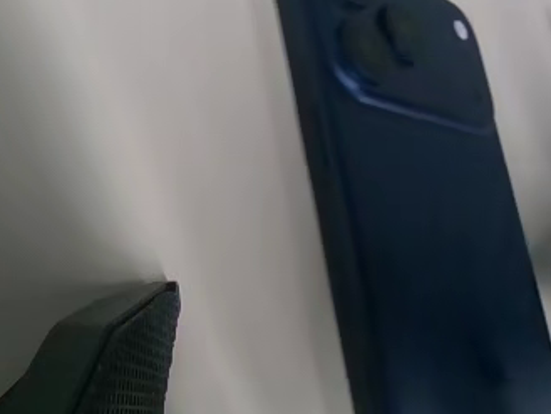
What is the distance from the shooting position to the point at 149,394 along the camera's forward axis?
3.45 inches

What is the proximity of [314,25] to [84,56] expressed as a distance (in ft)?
0.174

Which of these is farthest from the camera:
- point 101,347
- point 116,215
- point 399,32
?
point 399,32

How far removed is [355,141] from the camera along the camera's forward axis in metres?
0.137

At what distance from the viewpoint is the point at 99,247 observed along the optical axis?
0.098m

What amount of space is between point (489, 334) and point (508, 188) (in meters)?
0.047

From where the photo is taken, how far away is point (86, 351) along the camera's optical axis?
7.2 centimetres

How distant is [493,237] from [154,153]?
0.094 metres

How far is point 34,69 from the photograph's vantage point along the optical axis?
100 millimetres

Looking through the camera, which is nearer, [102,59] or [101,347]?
[101,347]

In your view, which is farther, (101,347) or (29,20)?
(29,20)

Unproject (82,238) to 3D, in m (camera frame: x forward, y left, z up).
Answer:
(0.097, 0.028, -0.005)

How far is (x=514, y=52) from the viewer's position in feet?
0.761

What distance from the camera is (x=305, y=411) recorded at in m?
0.118

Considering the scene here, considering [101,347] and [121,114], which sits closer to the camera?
[101,347]

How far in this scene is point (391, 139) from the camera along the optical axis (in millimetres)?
146

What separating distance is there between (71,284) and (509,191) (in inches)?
5.01

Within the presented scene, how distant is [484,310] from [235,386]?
0.235 feet

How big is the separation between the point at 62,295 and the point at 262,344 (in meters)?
0.037

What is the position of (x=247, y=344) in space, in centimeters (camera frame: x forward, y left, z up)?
(11.2, 0.5, -2.4)

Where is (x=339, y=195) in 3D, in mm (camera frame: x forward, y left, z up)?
(132, -13, 2)

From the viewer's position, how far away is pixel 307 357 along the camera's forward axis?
0.122 meters

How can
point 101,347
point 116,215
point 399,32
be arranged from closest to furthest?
1. point 101,347
2. point 116,215
3. point 399,32
